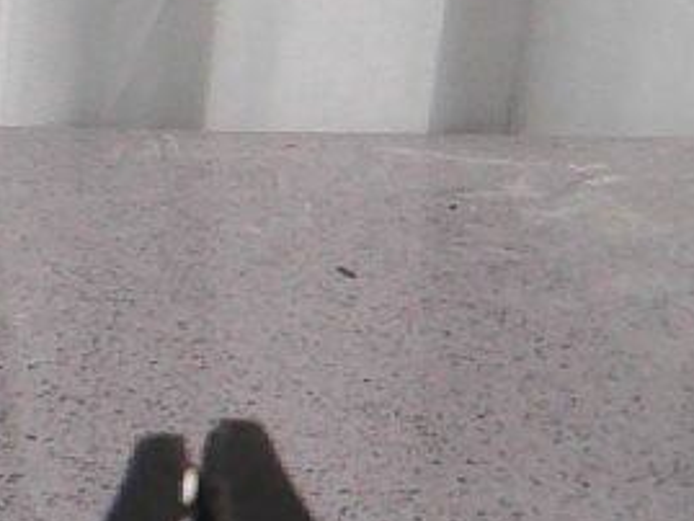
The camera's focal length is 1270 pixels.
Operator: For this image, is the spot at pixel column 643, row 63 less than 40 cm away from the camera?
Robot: no
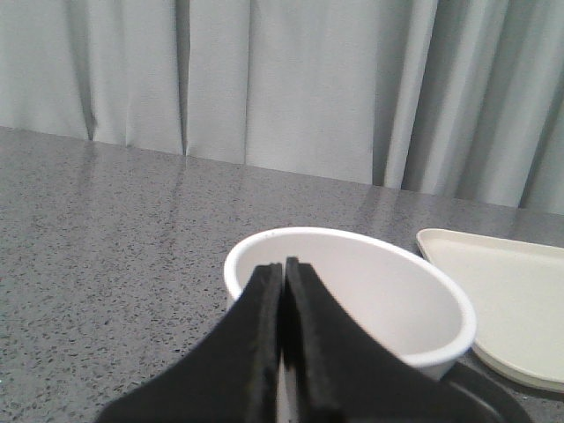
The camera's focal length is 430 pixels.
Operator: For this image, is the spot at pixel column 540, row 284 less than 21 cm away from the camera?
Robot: no
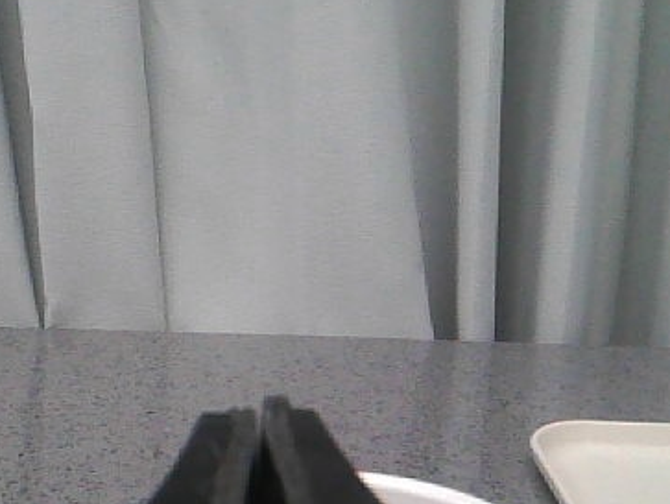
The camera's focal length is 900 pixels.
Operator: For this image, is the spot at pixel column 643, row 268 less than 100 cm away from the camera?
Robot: yes
